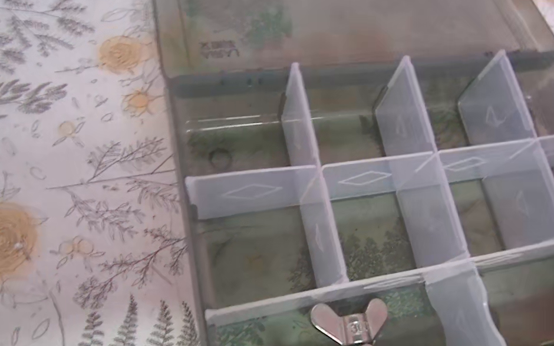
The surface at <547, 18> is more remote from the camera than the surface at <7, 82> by 10 centimetres.
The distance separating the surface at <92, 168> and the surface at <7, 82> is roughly 8 centimetres.
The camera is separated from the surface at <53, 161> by 27 centimetres.
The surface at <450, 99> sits 32 centimetres from the camera.
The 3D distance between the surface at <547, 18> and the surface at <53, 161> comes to 43 centimetres.
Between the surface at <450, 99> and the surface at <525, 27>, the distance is 9 centimetres.
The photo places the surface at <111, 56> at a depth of 30 centimetres.
